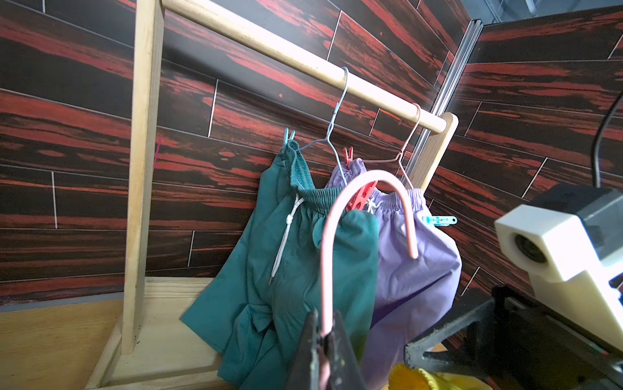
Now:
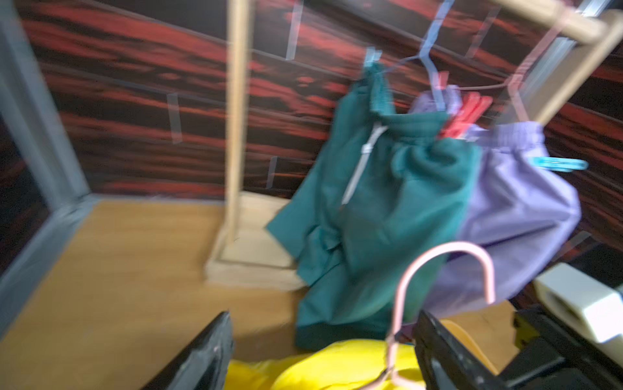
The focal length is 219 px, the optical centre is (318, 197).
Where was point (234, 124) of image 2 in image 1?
[136, 207]
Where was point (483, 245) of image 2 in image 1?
[403, 299]
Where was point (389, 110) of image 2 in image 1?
[307, 182]
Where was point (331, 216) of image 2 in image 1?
[260, 292]
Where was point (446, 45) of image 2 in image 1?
[351, 127]
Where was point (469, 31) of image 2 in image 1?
[367, 117]
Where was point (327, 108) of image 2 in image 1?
[251, 178]
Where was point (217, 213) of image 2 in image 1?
[109, 312]
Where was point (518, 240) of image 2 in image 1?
[427, 291]
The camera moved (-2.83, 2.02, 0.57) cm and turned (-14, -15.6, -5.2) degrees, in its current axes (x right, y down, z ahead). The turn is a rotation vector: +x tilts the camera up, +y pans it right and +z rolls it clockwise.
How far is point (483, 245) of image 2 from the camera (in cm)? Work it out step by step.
Match in image 1: (403, 299)
Lens distortion: small, but non-square pixels can throw off triangulation
Depth by eye ~ 35.9 cm
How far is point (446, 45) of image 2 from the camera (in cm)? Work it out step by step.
Match in image 1: (351, 127)
Lens distortion: small, but non-square pixels can throw off triangulation
Depth by eye ~ 52.5 cm
